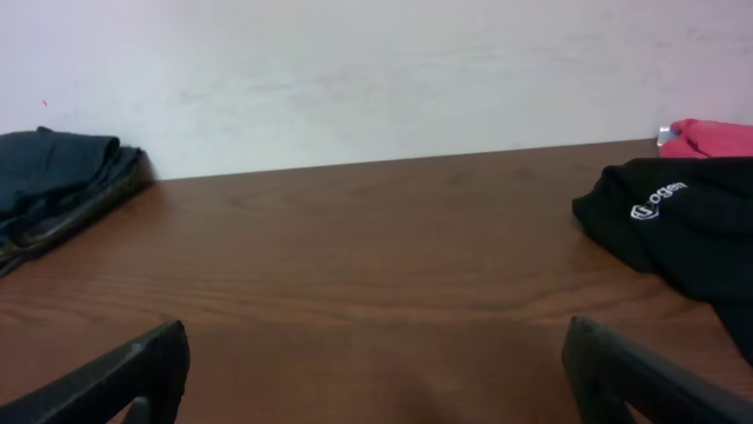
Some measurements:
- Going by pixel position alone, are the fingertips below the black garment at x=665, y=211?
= yes
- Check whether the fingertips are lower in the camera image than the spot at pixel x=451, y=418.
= no
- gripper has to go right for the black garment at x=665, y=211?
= yes
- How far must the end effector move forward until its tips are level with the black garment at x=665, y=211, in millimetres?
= 225
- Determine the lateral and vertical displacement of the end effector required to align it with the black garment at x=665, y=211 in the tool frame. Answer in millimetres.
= right: 249, down: 64
